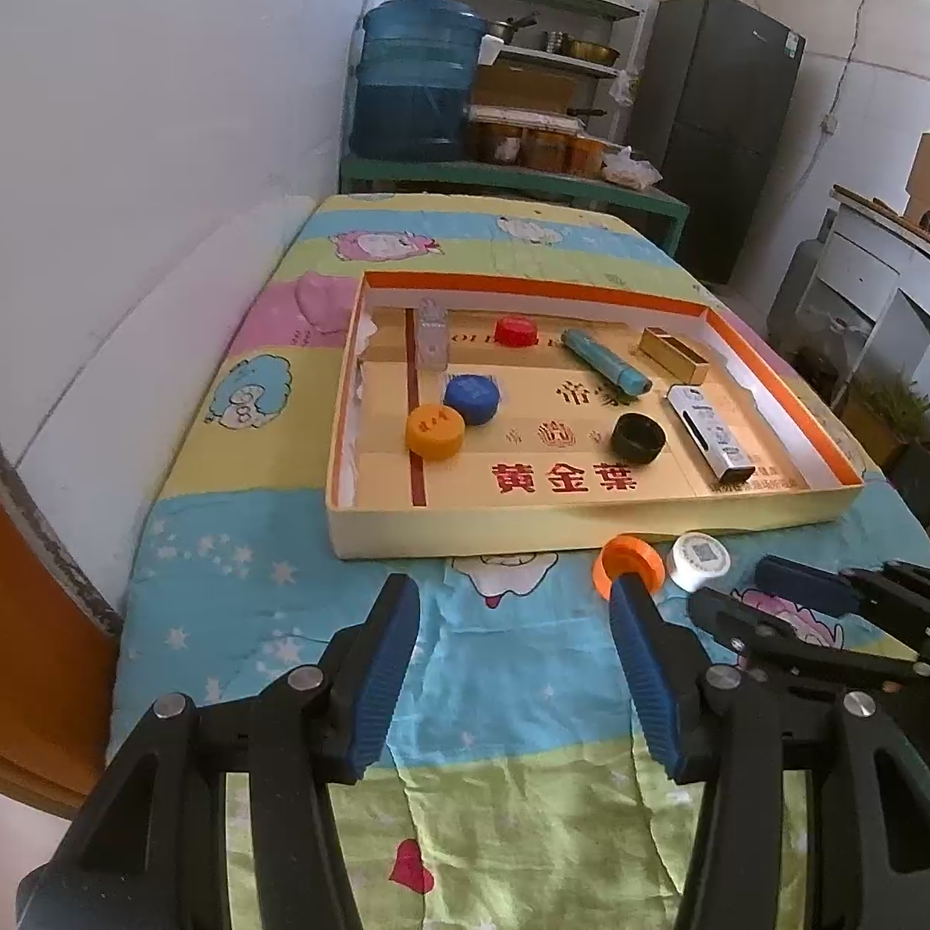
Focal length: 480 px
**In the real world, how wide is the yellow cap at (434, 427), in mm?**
29 millimeters

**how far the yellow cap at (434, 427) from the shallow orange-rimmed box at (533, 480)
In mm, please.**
56 millimeters

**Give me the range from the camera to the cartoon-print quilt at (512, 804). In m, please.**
0.13 meters

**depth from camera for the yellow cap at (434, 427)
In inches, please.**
9 inches

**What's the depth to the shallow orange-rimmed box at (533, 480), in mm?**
242 millimeters

